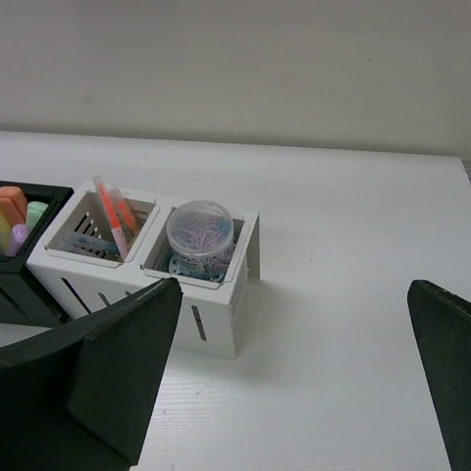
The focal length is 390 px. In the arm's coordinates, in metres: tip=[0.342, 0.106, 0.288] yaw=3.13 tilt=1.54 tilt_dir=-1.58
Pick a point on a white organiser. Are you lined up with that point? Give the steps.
White organiser: pixel (84, 284)
Going straight down, the gripper lands at: (277, 444)
Gap right in the picture ≈ -0.179 m
Gap up in the picture ≈ 0.104 m
Picture right, in the arm's axes = (cos(yaw), sin(yaw)) = (cos(3.13), sin(3.13)) = (-1.000, 0.012)
Picture up, in the arm's axes = (-sin(yaw), cos(yaw)) = (-0.012, -1.000)
Move = gap right × picture right + gap up × picture up = -0.179 × (-1.000, 0.012) + 0.104 × (-0.012, -1.000) = (0.178, -0.106) m
Goal = tip + move = (0.342, 0.106) + (0.178, -0.106) = (0.520, 0.000) m
Length of the move = √(0.178² + (-0.106)²) = 0.207 m
Lined up (within 0.02 m)? 0.207 ≥ 0.02, so no
